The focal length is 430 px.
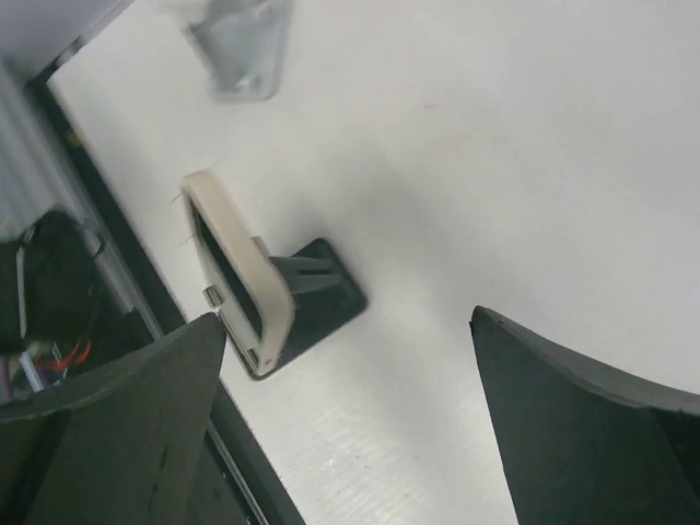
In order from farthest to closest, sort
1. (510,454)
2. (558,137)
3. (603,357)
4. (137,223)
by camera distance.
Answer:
1. (137,223)
2. (558,137)
3. (603,357)
4. (510,454)

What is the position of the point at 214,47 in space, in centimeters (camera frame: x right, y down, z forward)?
(-10.5, -17.0, 32.5)

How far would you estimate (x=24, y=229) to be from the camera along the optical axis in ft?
1.360

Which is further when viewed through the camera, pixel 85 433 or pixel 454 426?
pixel 454 426

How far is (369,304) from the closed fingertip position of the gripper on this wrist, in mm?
187

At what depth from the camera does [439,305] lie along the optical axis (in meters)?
0.324

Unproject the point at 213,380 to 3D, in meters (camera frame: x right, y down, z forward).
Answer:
(-0.045, 0.037, 0.139)

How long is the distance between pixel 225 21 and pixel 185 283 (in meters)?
0.245

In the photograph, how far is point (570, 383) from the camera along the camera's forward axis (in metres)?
0.083

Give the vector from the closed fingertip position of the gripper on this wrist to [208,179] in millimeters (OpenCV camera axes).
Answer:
(-56, -53, 21)

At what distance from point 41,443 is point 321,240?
0.285 metres

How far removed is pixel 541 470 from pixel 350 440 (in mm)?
250

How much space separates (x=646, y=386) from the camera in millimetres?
80

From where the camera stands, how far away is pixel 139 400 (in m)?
0.090

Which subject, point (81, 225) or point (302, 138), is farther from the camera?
point (81, 225)

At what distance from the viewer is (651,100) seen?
12.13 inches

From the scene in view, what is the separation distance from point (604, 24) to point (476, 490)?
14.18 inches

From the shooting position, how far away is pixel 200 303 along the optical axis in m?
0.368

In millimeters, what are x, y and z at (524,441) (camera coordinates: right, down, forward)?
(43, 43, 106)

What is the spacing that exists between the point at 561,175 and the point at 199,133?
12.17 inches

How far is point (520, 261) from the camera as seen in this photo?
315 millimetres

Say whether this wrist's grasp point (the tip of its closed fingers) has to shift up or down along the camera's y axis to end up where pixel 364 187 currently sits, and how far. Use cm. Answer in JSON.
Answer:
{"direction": "up", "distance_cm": 8.3}

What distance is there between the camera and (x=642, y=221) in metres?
0.300

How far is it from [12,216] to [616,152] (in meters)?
0.546

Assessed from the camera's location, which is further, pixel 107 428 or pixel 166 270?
pixel 166 270

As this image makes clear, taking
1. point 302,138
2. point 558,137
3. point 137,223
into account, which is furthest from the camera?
point 137,223

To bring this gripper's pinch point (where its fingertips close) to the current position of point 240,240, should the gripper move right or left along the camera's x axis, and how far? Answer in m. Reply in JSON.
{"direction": "left", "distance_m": 0.041}
